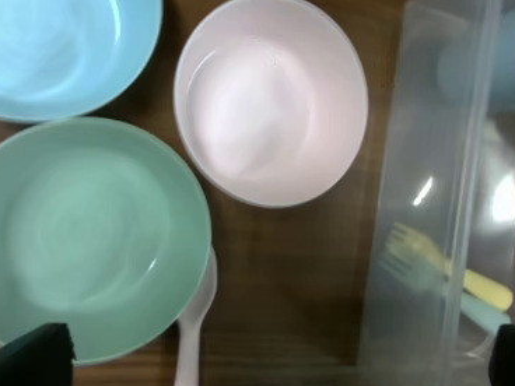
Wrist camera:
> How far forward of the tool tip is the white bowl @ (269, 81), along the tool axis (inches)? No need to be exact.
9 inches
